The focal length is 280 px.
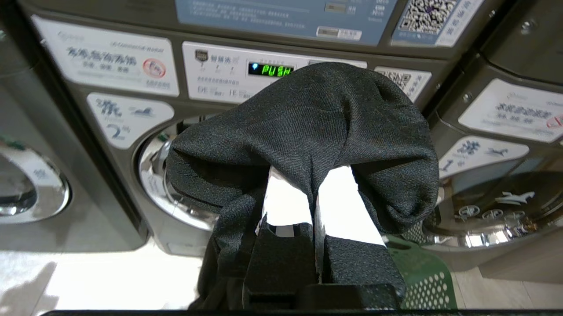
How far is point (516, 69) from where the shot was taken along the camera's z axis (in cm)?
45.3

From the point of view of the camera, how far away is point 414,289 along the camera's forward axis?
1115mm

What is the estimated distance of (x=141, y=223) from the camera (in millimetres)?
1071

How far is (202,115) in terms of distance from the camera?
20.60 inches

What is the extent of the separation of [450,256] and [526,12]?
902 millimetres

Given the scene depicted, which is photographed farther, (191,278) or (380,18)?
(191,278)

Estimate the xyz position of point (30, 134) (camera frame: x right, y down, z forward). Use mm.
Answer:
(-517, -52, 585)

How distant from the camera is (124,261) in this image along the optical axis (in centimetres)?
113.4

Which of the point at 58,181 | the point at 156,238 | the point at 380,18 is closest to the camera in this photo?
the point at 380,18

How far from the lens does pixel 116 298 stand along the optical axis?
105.6cm

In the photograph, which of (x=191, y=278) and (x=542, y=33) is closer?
(x=542, y=33)

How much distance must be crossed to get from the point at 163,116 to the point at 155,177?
8.74 inches

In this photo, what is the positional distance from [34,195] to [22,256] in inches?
21.01

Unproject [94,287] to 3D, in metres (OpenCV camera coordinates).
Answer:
(-0.702, 0.473, 1.067)

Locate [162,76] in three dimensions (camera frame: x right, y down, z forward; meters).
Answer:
(-0.191, -0.132, 0.454)

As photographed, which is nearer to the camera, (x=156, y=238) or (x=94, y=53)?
(x=94, y=53)

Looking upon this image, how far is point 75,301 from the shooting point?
1.03m

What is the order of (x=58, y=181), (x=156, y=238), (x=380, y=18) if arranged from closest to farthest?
(x=380, y=18)
(x=58, y=181)
(x=156, y=238)

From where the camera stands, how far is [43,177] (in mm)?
697

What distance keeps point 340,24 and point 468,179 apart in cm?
52.1

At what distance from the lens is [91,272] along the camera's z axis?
109.3 cm

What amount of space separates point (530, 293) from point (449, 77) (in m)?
1.33

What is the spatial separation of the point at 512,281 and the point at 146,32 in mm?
1695
